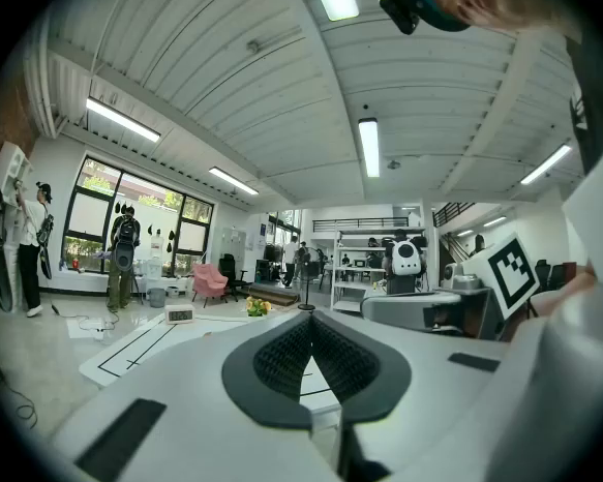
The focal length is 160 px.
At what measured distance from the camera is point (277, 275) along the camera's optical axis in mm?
5141

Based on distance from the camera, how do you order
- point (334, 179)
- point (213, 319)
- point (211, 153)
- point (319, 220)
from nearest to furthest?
point (213, 319), point (211, 153), point (334, 179), point (319, 220)

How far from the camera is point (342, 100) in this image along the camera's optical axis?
1234 millimetres

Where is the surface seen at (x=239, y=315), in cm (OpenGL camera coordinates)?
(-113.3, -135.7, -259.3)

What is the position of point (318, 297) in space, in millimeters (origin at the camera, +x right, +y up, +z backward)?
(393, -1376, -3657)

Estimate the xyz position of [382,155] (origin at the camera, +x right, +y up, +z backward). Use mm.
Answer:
(1293, 1391, -2152)

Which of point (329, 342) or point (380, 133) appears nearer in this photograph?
point (329, 342)

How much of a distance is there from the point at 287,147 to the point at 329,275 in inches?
121.99

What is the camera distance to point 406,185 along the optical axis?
2.866 meters

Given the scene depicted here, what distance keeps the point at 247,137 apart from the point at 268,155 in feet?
1.691

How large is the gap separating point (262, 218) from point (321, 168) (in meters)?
3.103

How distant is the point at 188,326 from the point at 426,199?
13.750ft

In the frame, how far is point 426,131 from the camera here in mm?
1460

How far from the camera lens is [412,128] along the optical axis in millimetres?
1491

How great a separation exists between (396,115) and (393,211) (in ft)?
9.446

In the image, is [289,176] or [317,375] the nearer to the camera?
[317,375]

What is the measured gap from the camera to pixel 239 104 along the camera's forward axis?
1458 millimetres

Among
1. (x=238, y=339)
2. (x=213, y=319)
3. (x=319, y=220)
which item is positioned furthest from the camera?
(x=319, y=220)

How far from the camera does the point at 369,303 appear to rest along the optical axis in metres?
0.152

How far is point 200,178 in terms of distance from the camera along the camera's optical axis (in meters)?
3.289

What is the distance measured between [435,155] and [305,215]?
3.618 m

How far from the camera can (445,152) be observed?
168.5 centimetres
